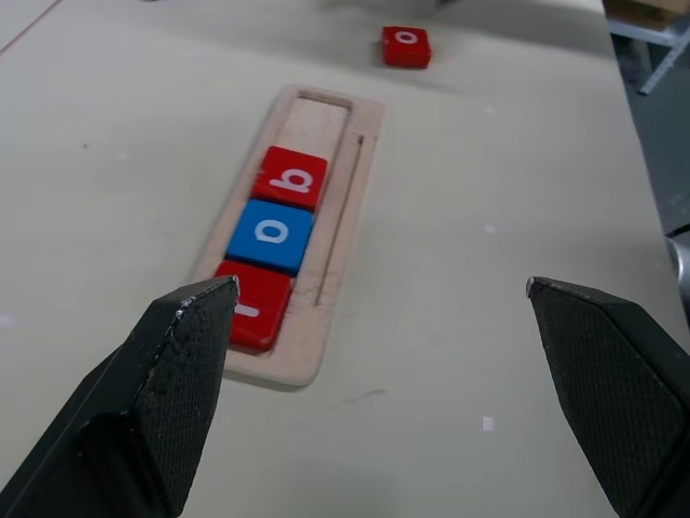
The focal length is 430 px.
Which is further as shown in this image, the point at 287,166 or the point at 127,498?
the point at 287,166

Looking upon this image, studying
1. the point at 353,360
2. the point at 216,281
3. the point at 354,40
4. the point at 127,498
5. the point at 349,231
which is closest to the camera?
the point at 127,498

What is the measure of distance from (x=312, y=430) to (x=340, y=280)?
6.1cm

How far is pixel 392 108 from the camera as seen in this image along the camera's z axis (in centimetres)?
24.7

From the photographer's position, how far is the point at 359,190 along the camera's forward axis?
20.9 cm

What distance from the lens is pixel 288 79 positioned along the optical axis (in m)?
0.25

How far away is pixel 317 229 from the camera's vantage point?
192 mm

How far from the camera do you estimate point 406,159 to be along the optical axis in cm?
22.6

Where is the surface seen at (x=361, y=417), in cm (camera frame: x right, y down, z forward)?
(0.6, 5.6, 15.3)

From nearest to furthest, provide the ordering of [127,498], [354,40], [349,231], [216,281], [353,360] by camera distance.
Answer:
[127,498]
[216,281]
[353,360]
[349,231]
[354,40]

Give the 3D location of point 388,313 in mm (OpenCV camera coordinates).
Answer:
(18, 22, 177)

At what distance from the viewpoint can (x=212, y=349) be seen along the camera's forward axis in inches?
3.41

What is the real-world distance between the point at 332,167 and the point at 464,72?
5.02 inches

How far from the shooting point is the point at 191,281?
173mm

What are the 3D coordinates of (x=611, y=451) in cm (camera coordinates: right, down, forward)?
(4.6, 3.3, 7.2)

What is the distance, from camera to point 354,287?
0.596 feet

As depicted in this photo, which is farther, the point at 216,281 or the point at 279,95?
the point at 279,95

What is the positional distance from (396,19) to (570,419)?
293 mm

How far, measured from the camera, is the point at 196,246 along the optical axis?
184mm

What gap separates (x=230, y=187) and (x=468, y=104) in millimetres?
153

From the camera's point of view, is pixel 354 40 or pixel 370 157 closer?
pixel 370 157

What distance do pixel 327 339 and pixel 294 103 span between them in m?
0.14
